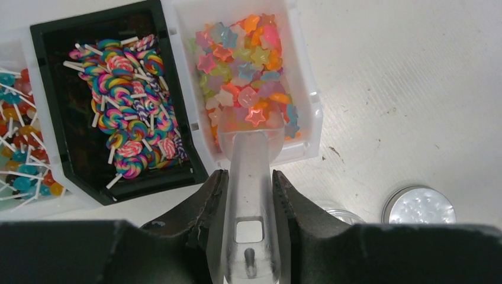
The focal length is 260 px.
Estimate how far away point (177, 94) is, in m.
0.233
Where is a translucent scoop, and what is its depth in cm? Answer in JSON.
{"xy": [251, 142], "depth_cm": 15.5}
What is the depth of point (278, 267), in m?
0.101
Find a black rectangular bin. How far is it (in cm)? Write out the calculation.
Pixel: (128, 21)
Endpoints: (52, 119), (180, 89)
Span in the image = sqrt((180 - 52)**2 + (119 - 89)**2) = 131 px
True span ~ 12.0 cm
Depth = focal length * true span / span in the image = 260 * 12.0 / 131 = 23.8 cm
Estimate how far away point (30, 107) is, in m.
0.285
